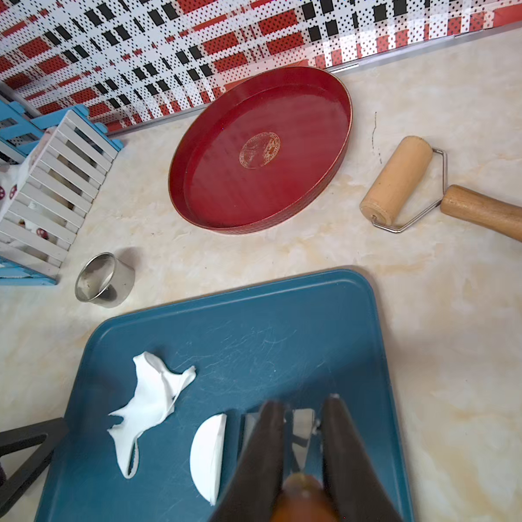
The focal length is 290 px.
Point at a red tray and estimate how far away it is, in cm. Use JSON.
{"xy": [260, 151], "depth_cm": 46.1}
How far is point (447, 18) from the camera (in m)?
0.453
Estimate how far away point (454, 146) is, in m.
0.348
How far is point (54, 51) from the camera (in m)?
0.565
